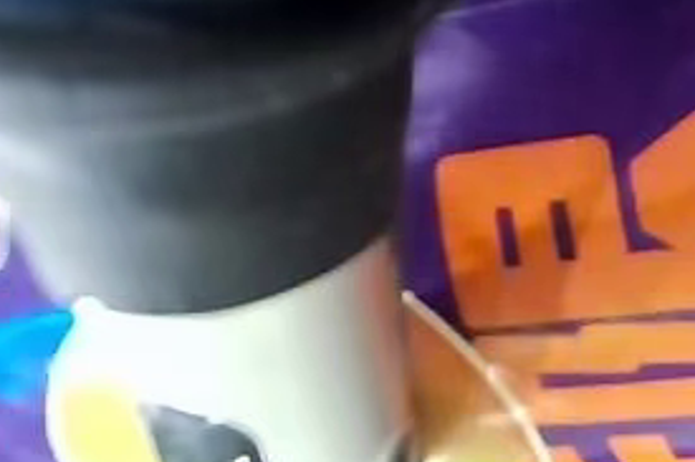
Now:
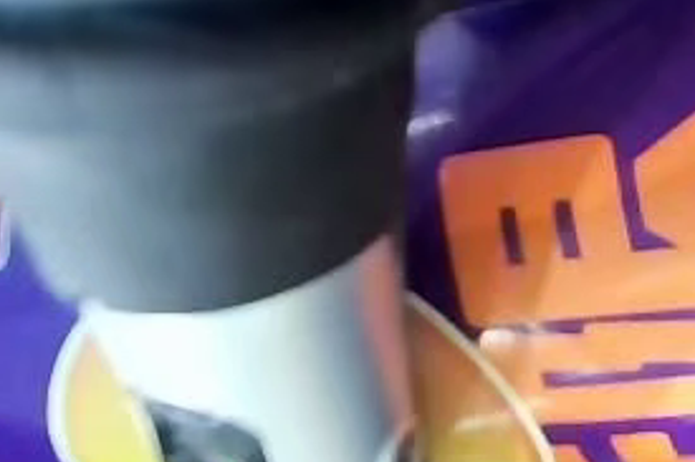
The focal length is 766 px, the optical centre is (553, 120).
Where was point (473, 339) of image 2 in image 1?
moved
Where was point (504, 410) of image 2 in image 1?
moved
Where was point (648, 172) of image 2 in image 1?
moved
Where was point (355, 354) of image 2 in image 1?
on the gripper
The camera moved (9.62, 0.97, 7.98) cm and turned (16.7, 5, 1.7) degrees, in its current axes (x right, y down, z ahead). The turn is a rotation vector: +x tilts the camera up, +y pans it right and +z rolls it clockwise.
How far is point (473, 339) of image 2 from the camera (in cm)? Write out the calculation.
Match in image 1: it moved, so can't triangulate
Depth ≈ 8.9 cm
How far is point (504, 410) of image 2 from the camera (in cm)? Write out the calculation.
Match in image 1: it moved, so can't triangulate
Depth ≈ 9.1 cm
